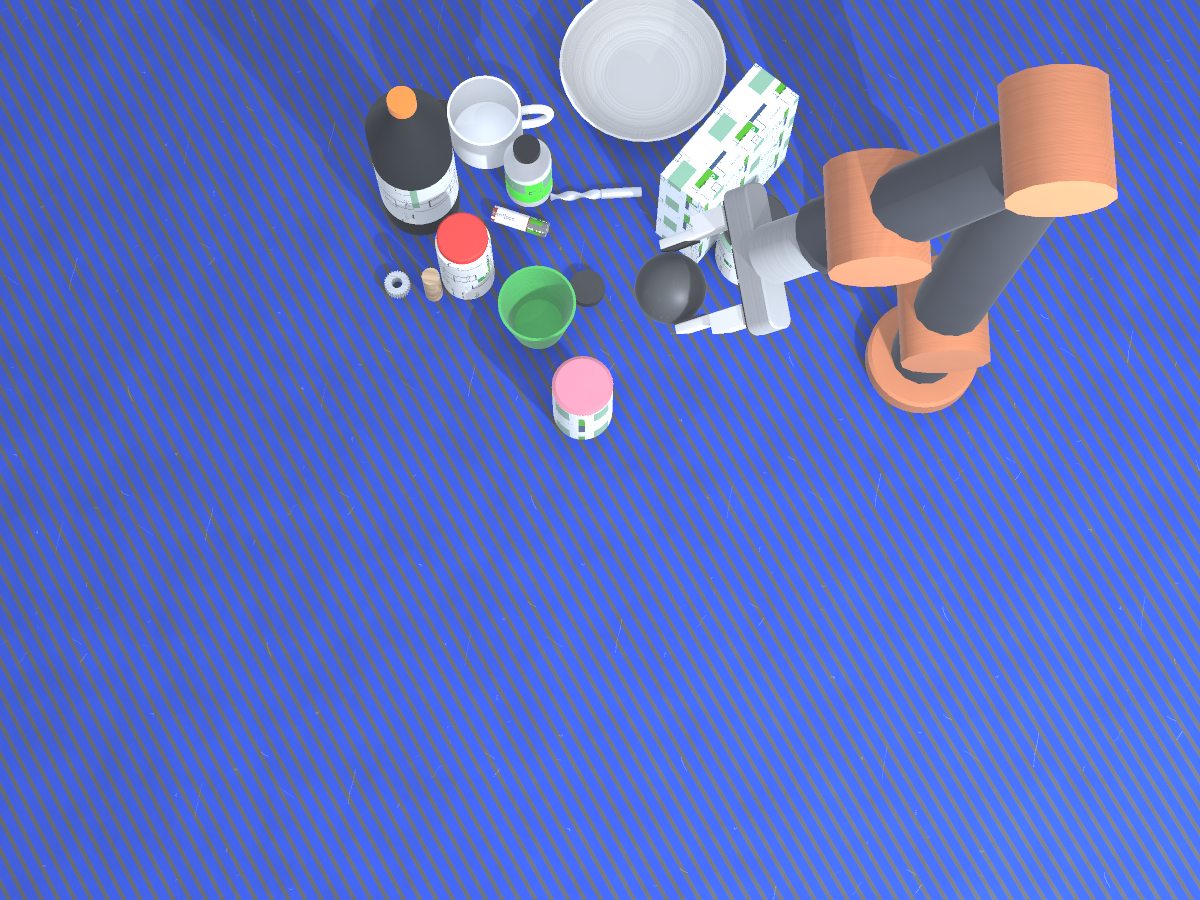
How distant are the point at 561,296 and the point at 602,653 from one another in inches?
15.73

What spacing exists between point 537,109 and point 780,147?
27.6cm

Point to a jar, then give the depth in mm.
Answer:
[465, 255], 2591 mm

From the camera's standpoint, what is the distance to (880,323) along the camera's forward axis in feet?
8.827

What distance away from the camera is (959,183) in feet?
6.790

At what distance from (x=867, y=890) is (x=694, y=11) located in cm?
100.9

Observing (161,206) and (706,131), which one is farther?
(161,206)

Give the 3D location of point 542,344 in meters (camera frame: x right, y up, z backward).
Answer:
(-0.064, 0.117, -2.675)

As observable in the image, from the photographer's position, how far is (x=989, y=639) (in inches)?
104.22

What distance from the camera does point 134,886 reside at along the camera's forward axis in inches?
101.72

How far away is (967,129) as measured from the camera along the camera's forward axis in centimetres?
277.9

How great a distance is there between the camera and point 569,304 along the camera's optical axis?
2.671 metres

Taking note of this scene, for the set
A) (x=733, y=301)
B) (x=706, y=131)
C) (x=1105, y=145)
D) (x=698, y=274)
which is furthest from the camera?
(x=733, y=301)

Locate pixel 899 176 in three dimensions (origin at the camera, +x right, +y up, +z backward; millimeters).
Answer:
(265, 242, -2131)

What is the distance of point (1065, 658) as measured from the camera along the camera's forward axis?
8.671 feet

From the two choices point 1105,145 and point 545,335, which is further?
point 545,335

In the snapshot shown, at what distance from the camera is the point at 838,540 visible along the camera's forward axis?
2.671 metres

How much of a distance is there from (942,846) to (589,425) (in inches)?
23.33
